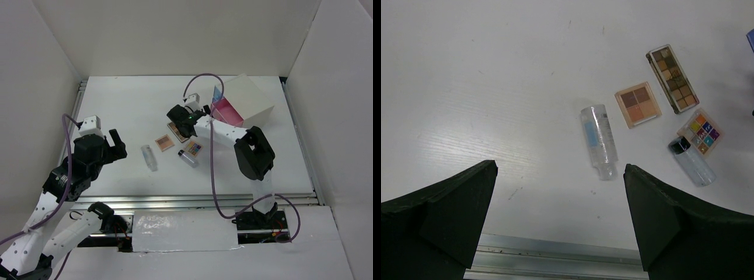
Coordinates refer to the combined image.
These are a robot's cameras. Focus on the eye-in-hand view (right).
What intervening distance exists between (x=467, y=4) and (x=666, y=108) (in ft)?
1.29

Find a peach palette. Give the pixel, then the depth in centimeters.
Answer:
(638,104), 42.6 centimeters

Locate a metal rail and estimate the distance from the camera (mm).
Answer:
[557, 255], 368 mm

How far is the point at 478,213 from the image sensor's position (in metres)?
0.12

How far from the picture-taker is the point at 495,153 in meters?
0.37

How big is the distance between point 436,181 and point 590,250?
0.849 ft

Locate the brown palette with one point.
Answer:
(672, 77)

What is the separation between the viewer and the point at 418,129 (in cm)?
35.6

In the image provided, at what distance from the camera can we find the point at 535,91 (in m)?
0.40

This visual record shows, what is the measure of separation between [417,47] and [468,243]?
378mm

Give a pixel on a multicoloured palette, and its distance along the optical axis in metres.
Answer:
[702, 131], 0.446 metres

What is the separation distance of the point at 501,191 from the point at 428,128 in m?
0.15

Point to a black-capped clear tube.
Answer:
(693, 161)

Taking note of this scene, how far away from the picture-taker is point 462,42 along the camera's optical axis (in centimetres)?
38.9

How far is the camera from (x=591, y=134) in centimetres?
37.6

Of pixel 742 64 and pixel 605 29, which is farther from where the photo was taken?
pixel 742 64

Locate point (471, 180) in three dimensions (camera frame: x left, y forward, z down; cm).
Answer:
(4.6, 11.4, 1.9)

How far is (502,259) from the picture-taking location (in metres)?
0.35

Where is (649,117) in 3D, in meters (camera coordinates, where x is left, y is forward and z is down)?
(-0.145, 0.425, -0.041)

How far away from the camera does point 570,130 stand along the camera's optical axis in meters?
0.40

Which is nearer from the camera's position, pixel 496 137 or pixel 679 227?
pixel 679 227

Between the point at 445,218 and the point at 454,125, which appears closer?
the point at 445,218
